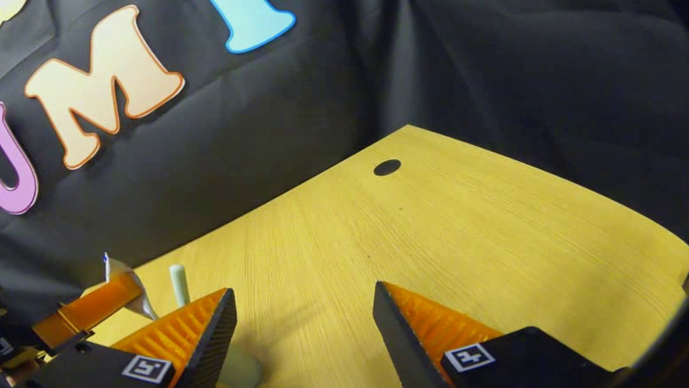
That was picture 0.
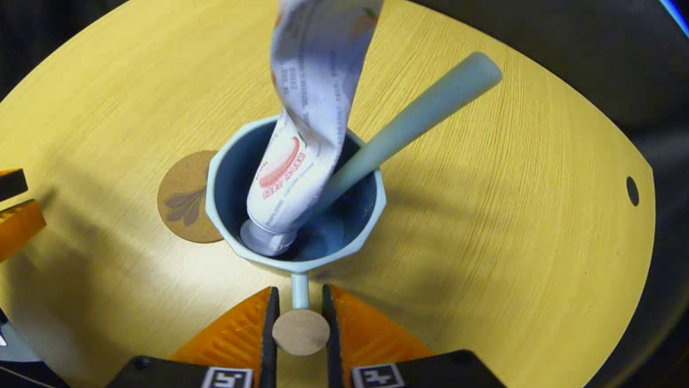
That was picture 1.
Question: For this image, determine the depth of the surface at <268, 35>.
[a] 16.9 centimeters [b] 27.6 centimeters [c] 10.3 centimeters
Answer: b

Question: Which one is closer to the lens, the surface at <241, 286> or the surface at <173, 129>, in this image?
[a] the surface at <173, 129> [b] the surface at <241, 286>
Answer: b

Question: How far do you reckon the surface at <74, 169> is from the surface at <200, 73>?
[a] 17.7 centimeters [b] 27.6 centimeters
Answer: a

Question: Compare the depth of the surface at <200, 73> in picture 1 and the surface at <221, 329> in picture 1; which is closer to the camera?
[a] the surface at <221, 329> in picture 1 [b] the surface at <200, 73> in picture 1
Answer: a

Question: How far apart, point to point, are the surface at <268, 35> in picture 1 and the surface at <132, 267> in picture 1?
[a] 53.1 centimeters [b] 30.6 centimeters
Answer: b

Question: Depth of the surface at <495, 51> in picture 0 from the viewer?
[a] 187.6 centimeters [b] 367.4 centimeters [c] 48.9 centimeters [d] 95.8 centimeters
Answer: c

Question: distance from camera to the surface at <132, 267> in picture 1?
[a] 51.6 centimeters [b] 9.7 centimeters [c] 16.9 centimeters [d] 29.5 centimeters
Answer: c

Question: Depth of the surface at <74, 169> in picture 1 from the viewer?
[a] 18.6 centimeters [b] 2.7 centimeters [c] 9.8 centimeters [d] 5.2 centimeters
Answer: a

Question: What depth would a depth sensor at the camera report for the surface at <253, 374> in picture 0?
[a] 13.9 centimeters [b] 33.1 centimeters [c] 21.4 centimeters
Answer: c

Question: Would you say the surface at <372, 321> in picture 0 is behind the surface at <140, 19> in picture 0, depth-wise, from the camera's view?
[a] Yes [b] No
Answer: b

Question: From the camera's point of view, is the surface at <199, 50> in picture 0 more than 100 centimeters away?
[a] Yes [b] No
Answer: b

